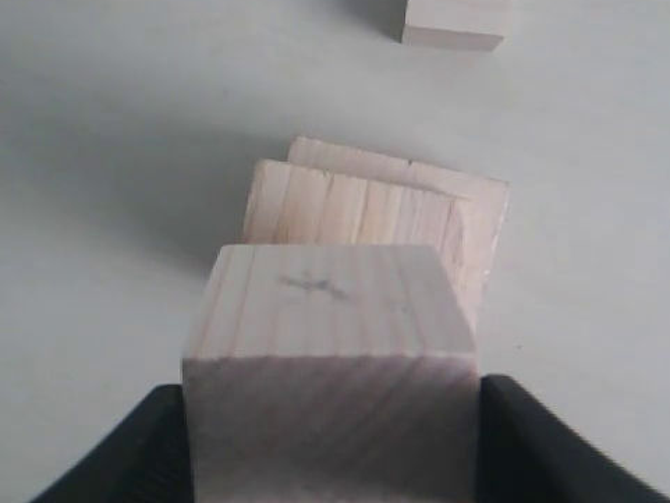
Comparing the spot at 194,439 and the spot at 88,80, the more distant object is the spot at 88,80.
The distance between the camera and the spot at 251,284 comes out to 134mm.
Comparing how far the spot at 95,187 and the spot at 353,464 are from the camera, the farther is the spot at 95,187.
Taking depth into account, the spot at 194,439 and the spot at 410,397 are 37mm apart.
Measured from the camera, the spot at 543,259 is 323mm away.
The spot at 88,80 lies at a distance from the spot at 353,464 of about 272mm.
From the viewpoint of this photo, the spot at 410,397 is 112mm away.
